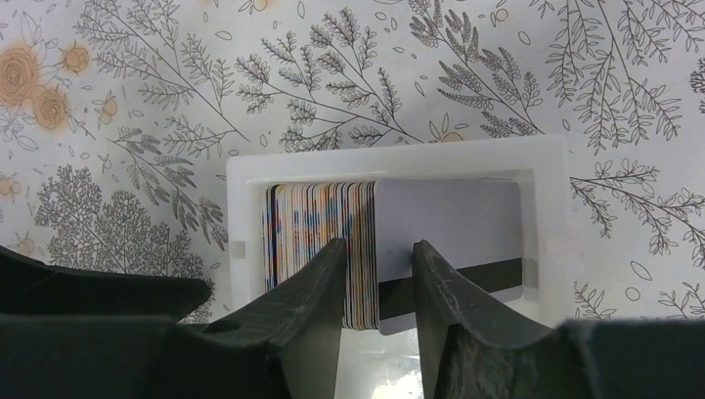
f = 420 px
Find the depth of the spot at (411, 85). ~21.8 centimeters.
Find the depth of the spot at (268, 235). ~16.2 centimeters.
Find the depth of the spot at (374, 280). ~14.6 centimeters.
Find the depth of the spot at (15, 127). ~31.0 centimeters.
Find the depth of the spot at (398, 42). ~22.1 centimeters.
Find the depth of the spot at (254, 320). ~7.8 centimeters.
